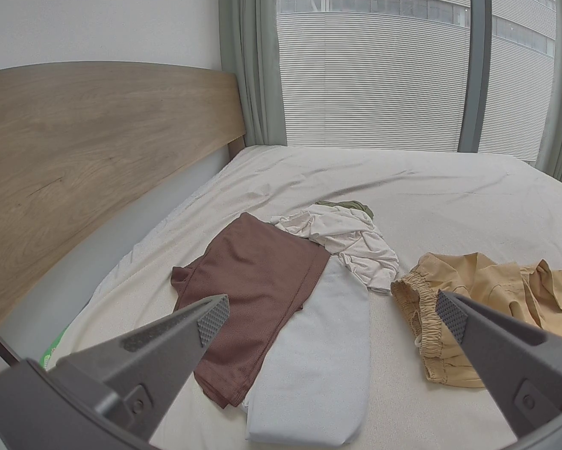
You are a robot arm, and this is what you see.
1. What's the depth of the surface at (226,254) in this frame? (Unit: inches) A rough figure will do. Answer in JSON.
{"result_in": 17}
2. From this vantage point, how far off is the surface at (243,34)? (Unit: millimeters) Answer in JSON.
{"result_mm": 1000}
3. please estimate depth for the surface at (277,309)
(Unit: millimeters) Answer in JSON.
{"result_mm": 357}
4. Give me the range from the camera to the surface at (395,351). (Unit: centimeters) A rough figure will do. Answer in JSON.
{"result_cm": 30}
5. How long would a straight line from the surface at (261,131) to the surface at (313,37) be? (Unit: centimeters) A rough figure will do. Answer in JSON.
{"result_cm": 70}
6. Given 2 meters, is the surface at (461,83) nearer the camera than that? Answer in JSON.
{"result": true}
